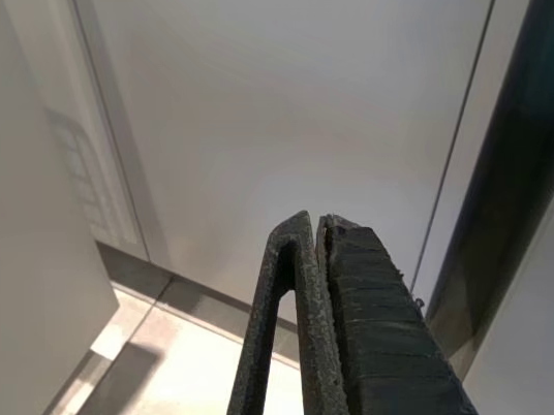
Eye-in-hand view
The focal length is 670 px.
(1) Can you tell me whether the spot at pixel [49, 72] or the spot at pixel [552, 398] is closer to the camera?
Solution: The spot at pixel [552, 398].
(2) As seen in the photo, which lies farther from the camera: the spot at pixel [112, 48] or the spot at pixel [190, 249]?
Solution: The spot at pixel [190, 249].
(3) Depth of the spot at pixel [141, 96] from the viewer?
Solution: 59.8 centimetres.
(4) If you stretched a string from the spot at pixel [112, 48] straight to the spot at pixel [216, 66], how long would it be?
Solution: 10.0 centimetres.
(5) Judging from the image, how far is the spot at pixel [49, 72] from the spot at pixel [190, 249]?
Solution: 25.1 centimetres.
